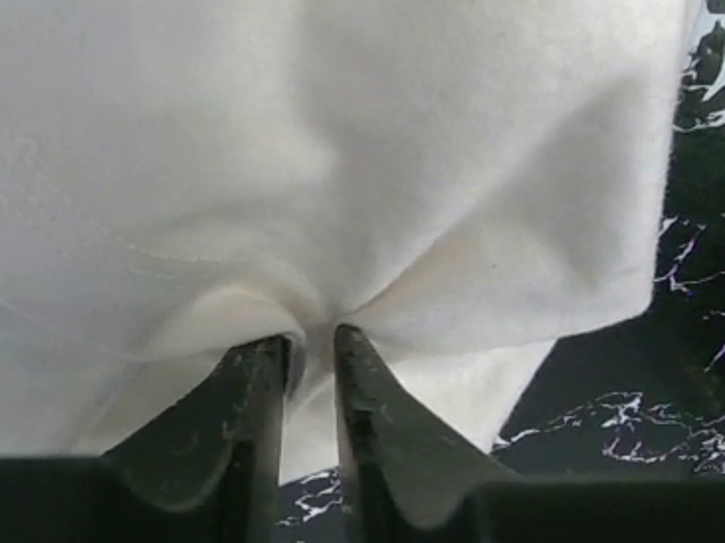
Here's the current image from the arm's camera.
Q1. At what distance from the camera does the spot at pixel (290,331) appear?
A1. The depth is 14.2 cm.

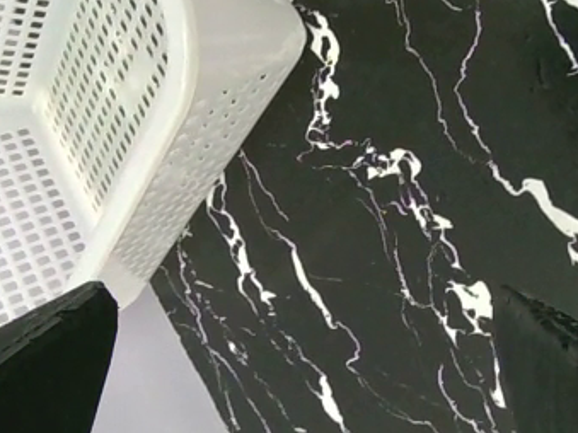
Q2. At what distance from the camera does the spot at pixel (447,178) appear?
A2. The depth is 28.4 cm.

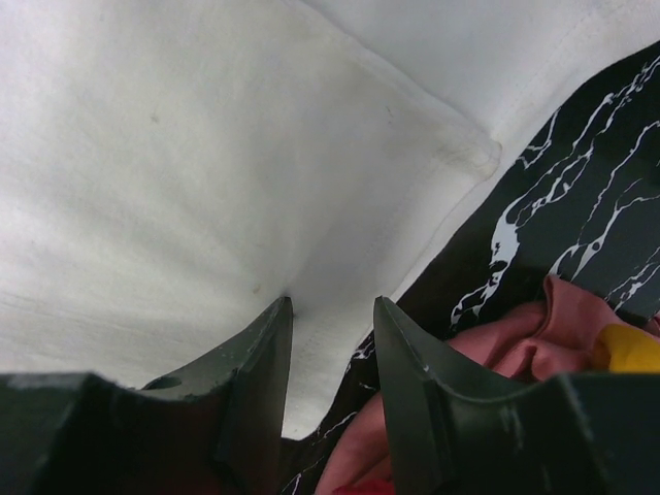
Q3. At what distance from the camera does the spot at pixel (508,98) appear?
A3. The depth is 13.6 cm.

